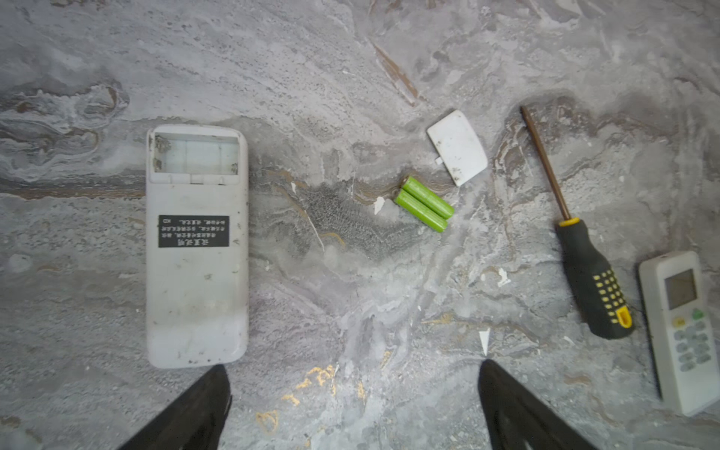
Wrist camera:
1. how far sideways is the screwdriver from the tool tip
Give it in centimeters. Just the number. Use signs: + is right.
19.2
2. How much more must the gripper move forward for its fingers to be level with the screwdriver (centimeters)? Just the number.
9.6
